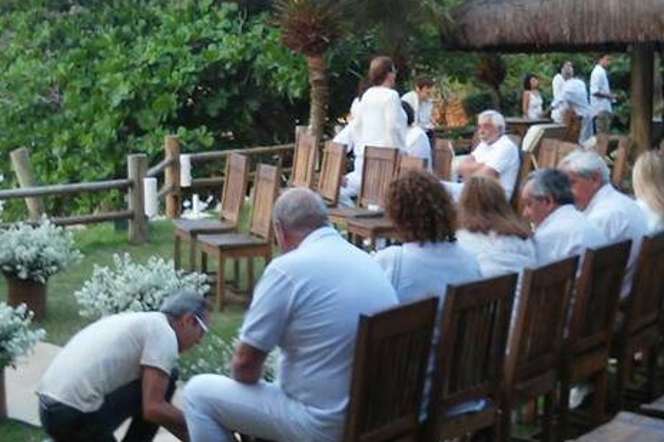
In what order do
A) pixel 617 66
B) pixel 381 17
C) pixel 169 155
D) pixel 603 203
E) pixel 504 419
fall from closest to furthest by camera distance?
pixel 504 419
pixel 603 203
pixel 169 155
pixel 381 17
pixel 617 66

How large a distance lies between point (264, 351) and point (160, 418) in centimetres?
80

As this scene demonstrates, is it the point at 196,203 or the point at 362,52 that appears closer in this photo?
the point at 196,203

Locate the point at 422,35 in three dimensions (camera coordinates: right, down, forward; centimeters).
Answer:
(121, -248, 1703)

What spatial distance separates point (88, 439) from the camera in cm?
490

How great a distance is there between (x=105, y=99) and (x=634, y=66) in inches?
300

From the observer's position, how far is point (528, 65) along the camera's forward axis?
24244mm

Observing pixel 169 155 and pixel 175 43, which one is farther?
pixel 175 43

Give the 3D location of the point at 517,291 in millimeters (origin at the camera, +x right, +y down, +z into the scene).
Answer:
(788, 298, 5512)

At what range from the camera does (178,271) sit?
8823mm

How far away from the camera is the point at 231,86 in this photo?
56.7 feet

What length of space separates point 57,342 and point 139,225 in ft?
11.9

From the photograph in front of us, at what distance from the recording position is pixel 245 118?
17.5m

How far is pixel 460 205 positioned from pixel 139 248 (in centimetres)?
606

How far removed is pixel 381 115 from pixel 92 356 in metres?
5.73

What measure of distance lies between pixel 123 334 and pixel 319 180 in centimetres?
570

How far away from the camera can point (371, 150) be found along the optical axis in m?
9.94

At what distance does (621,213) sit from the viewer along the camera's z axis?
576 centimetres

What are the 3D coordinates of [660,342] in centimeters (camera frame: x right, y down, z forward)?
(157, 58, 625)

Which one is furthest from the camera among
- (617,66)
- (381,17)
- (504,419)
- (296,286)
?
(617,66)

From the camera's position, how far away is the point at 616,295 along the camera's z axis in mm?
5381

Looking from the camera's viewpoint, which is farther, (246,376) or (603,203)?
(603,203)

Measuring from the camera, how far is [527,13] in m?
12.2
